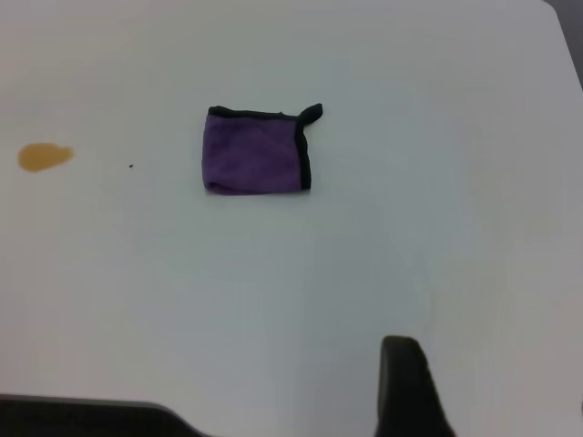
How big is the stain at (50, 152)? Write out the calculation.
Physical size ≈ 5.2 cm
Edges: (19, 162), (68, 147)
Size in pixels = √((68 − 19)² + (162 − 147)²) = 51 px
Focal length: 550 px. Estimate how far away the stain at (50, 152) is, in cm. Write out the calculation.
Depth = focal length × physical size / size in pixels = 550 × 5.2 / 51 = 56.1 cm
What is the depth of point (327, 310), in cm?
50.8
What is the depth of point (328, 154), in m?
0.608
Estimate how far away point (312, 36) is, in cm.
71.0
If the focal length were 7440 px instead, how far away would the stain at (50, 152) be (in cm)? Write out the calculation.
Depth = focal length × physical size / size in pixels = 7440 × 5.2 / 51 = 758.6 cm
